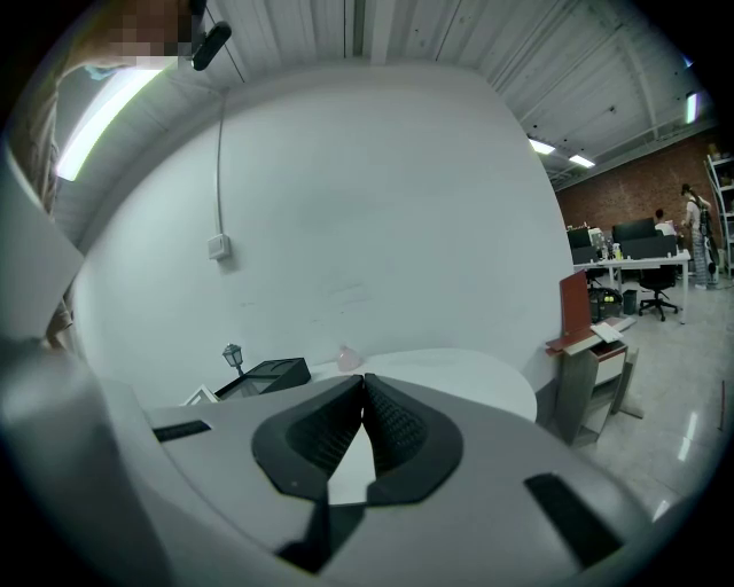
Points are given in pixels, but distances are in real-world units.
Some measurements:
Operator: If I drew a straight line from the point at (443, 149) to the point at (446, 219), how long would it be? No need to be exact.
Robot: 393 millimetres
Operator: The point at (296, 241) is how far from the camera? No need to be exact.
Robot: 636 millimetres
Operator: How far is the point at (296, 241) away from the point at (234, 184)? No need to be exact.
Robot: 450 millimetres
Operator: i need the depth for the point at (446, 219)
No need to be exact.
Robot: 687 millimetres
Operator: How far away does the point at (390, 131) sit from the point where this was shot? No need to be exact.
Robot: 653 millimetres
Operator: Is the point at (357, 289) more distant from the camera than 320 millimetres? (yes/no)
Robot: Yes
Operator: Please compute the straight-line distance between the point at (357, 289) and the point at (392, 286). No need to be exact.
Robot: 140 millimetres
